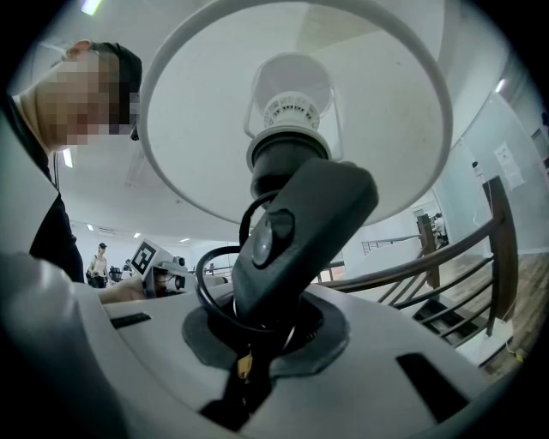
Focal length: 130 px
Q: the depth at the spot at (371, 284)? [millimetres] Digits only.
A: 576
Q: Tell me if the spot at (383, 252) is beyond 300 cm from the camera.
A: no
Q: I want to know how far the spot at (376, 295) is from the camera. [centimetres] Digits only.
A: 167.6
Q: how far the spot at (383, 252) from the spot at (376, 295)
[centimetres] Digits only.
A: 75.5
